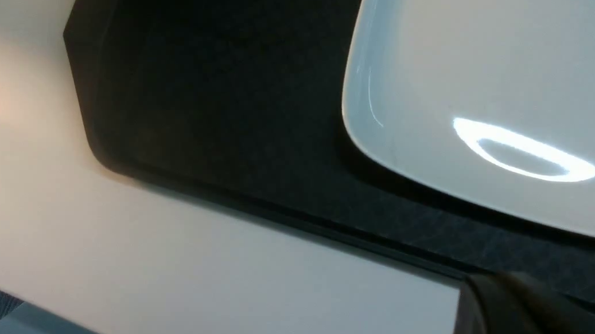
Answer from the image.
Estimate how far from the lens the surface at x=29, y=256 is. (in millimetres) approximately 324 millimetres
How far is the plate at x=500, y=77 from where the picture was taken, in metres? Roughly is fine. approximately 0.32 metres
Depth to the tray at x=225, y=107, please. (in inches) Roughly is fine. approximately 13 inches
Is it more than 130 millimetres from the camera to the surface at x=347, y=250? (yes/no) yes
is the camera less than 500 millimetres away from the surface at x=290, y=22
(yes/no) yes
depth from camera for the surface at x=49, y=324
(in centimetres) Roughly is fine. approximately 35 centimetres
